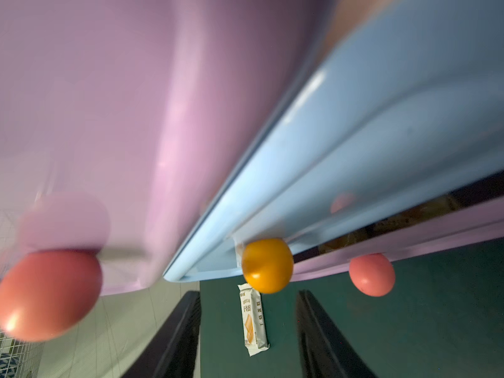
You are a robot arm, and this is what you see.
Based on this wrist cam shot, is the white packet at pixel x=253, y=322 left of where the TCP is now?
Nope.

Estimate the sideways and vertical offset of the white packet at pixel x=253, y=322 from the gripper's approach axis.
2.0 cm to the right, 19.2 cm down.

